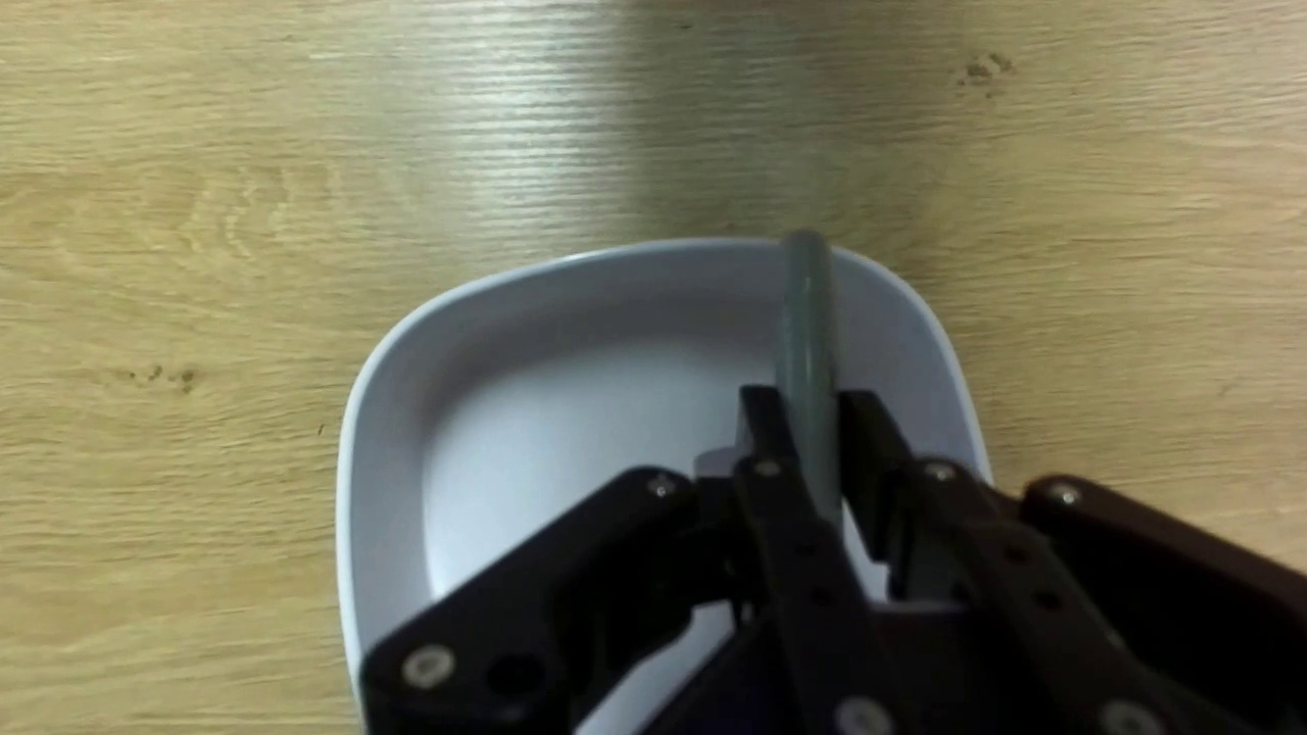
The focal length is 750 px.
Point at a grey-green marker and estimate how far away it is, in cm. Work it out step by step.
Pixel: (808, 327)
Opposite edges: (777, 380), (835, 378)
Apparent span = sqrt((835 - 777)^2 + (380 - 378)^2) = 58 px
True span ≈ 1.3 cm
Depth = focal length * true span / apparent span = 750 * 1.3 / 58 = 16.8 cm
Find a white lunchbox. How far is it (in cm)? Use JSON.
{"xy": [572, 438], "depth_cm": 26.0}
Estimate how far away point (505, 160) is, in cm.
26.3
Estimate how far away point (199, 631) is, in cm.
25.2
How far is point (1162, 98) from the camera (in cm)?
28.2
